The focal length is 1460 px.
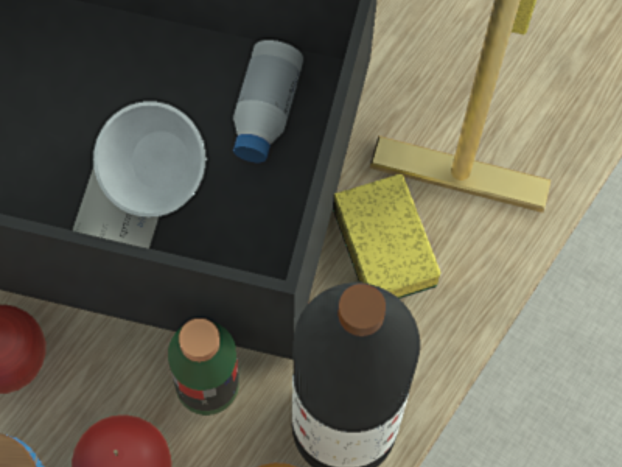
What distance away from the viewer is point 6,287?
1253 mm

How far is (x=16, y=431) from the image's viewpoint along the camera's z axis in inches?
48.08

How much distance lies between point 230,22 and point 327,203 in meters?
0.226

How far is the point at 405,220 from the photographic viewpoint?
4.137 feet

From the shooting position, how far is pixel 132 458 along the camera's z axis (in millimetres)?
1142

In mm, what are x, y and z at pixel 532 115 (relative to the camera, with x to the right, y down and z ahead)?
(204, -108, 1336)

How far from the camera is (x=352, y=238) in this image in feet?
4.114

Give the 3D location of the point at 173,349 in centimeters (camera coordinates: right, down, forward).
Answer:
(-10.8, 9.0, 114.5)

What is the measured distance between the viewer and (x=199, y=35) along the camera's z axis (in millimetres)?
1358

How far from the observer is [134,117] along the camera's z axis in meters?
1.214

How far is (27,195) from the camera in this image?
4.252 ft

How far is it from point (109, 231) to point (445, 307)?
11.67 inches

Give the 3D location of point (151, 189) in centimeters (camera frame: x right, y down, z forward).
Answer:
(-13.5, -3.7, 123.0)

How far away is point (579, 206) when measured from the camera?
1.304m
